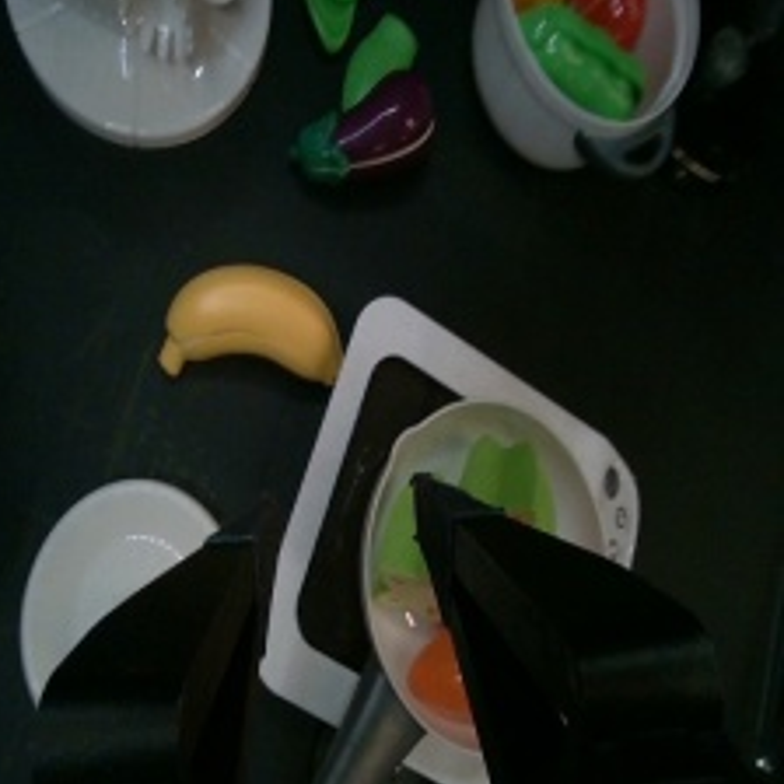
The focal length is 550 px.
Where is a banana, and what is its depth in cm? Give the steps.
Pixel: (253, 313)
Endpoints: (165, 317), (332, 328)
Apparent span = sqrt((332 - 165)**2 + (328 - 317)**2) = 167 px
True span ~ 8.1 cm
Depth = focal length * true span / apparent span = 550 * 8.1 / 167 = 26.7 cm
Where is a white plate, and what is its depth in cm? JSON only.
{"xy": [134, 43], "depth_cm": 27.6}
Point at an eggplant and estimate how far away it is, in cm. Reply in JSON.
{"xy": [376, 131], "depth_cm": 27.8}
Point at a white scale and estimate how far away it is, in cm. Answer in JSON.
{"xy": [376, 411], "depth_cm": 26.5}
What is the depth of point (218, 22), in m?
0.284
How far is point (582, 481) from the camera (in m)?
0.252
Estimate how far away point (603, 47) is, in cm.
27.1
